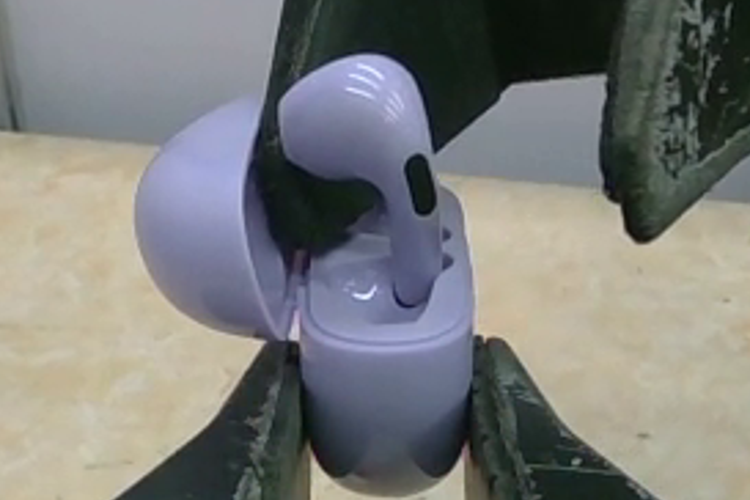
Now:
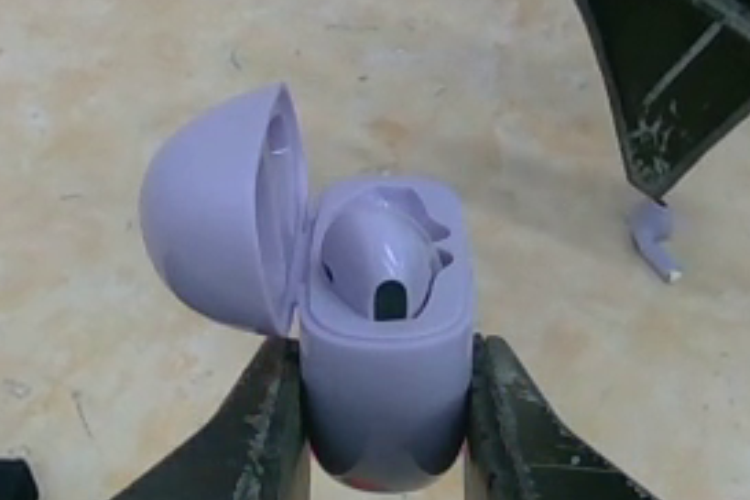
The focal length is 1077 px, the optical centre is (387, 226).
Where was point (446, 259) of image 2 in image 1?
moved
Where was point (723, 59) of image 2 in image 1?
hidden
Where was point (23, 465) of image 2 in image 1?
out of view
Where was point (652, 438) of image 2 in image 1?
out of view
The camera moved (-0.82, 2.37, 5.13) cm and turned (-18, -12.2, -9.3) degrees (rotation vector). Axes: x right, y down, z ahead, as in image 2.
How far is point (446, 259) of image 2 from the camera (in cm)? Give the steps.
Same point in image 1: it moved, so can't triangulate
Depth ≈ 12.9 cm
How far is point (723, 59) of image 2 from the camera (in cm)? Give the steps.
Same point in image 1: hidden, so can't triangulate
Depth ≈ 30.2 cm
